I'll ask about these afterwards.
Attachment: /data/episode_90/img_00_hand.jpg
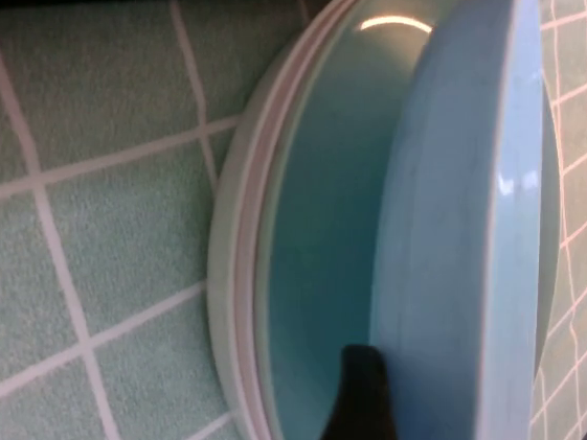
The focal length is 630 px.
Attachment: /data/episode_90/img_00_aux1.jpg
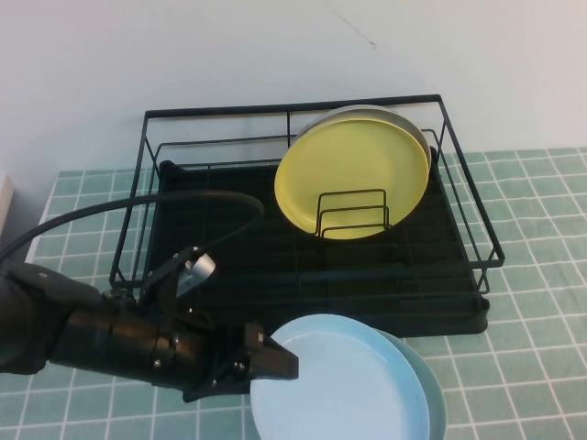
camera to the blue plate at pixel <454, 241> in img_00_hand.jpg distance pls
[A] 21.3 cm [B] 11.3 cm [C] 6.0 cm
B
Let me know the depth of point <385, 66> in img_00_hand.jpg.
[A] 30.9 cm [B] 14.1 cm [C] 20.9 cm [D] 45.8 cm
C
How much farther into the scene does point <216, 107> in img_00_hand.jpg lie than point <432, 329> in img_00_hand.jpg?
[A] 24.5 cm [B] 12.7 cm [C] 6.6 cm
C
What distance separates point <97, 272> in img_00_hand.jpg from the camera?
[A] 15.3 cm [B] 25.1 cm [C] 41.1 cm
A
